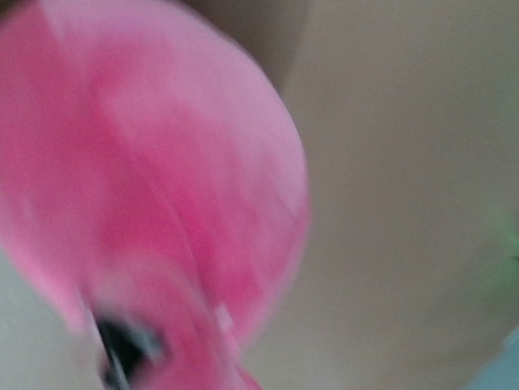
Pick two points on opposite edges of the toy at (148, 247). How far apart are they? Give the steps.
Real size ≈ 13.7 cm
Edge pixels: (62, 315), (297, 133)
Size in pixels = sqrt((297 - 62)^2 + (315 - 133)^2) = 297 px
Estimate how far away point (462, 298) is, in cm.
64.8
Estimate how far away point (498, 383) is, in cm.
94.9
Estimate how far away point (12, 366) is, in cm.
41.1
